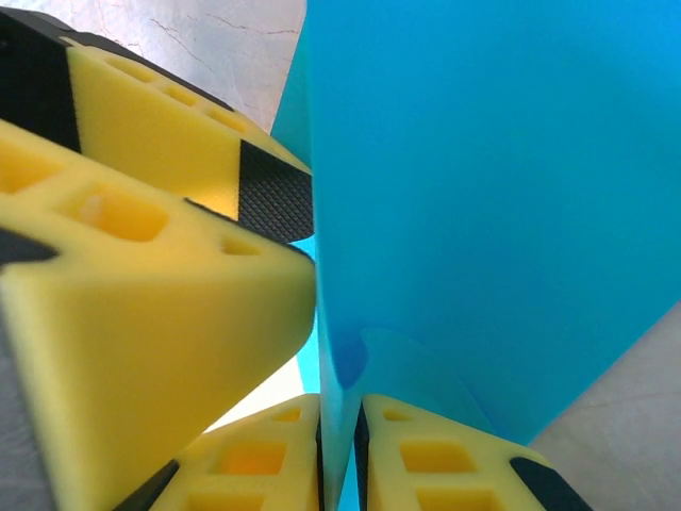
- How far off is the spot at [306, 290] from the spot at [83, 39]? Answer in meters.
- 0.08 m or so.
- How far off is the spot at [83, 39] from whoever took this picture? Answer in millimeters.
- Around 96 mm.
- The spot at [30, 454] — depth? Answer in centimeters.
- 4 cm, roughly.
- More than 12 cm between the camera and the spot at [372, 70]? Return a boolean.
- False
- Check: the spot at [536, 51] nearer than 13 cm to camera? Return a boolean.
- True
